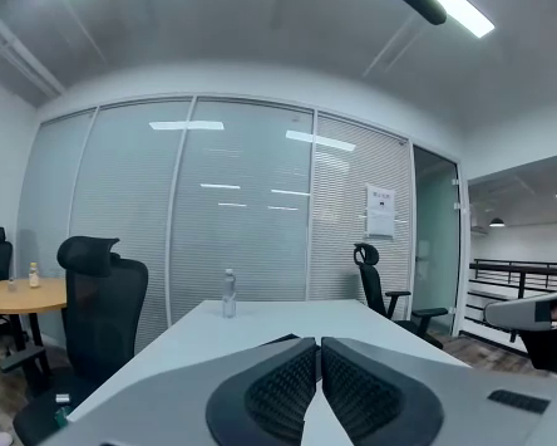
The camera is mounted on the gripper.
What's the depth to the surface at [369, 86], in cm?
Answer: Approximately 180.4 centimetres.
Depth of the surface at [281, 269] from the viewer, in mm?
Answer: Roughly 1446 millimetres.
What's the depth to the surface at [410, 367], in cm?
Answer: Approximately 5.3 centimetres.
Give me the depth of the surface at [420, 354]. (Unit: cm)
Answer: I'd say 40.6 centimetres.
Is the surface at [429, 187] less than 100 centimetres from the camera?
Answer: nope
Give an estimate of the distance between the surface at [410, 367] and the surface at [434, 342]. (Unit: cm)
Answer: Just about 144.4 centimetres.
